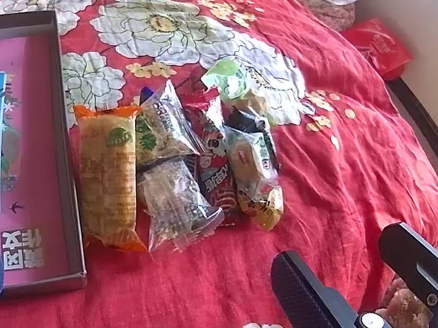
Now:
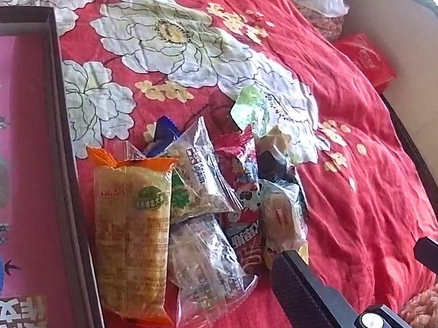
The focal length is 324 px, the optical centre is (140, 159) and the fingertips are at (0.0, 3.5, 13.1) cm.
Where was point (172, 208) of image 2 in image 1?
[141, 149]
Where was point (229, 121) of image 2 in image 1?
[201, 85]
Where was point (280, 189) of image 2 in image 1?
[243, 135]
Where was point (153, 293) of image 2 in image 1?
[125, 217]
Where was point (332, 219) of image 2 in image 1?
[312, 172]
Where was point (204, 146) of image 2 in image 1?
[171, 101]
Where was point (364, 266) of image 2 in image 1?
[349, 215]
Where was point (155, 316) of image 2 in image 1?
[130, 241]
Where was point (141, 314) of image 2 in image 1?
[118, 238]
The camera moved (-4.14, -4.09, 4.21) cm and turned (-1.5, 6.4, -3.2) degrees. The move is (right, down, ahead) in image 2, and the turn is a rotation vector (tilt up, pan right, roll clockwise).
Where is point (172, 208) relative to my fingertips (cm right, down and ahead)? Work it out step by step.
Match in image 1: (141, 149)
Lens distortion: small
Without the rotation = (141, 149) rotated by (1.5, -6.4, 3.2) degrees = (105, 139)
Shift in y = 139 - 208 = -69 px
Pixels from centre = 139 - 159 = -20 px
Depth = (focal length · move down - pixels from centre · move ahead) / shift = (324 · (-4.09) - (-20) · 4.21) / (-69) = (-1325.16 - (-84.2)) / (-69) = -1240.96 / (-69) = 18.0 cm
Right of the camera = (x - centre x) · depth / focal length = (172 - 140) · 18.0 / 324 = 1.8 cm
Down from the camera = (y - centre y) · depth / focal length = (208 - 159) · 18.0 / 324 = 2.7 cm
From the fingertips = (right, down, depth) - fingertips = (1.8, 2.7, 18.0) - (0.0, 3.5, 13.1) = (1.8, -0.8, 4.9) cm
If I closed now, would that point be between the fingertips? no
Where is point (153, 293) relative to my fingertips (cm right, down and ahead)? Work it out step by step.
Match in image 1: (125, 217)
Lens distortion: too large to triangulate
Estimated depth ≈ 16.3 cm
Right of the camera ≈ 0.7 cm
Down from the camera ≈ 7.1 cm
From the fingertips = (right, down, depth) - fingertips = (0.7, 7.1, 16.3) - (0.0, 3.5, 13.1) = (0.7, 3.6, 3.2) cm
If I closed now, would that point be between the fingertips? no
